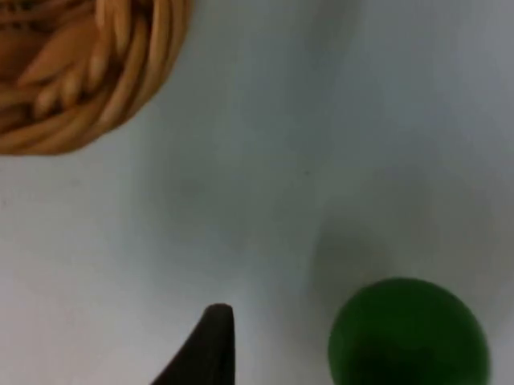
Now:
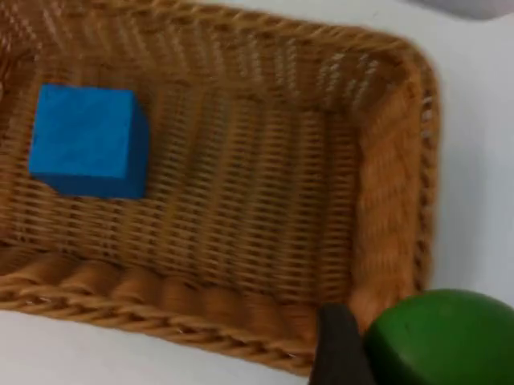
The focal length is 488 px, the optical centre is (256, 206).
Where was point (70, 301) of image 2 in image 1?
out of view
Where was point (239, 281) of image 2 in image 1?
out of view
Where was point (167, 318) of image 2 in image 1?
out of view
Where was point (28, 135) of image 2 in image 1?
out of view
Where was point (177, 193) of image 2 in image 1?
out of view
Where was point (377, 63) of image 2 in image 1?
out of view
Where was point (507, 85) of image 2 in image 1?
out of view
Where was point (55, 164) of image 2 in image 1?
out of view
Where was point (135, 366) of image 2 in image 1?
out of view
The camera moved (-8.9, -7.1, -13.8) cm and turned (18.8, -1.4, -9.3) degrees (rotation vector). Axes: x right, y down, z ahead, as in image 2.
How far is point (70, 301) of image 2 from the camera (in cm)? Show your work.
Same point in image 1: out of view, so can't triangulate
Depth by eye ≈ 23.9 cm
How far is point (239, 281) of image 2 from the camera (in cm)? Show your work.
Same point in image 1: out of view, so can't triangulate
Depth by eye ≈ 29.1 cm
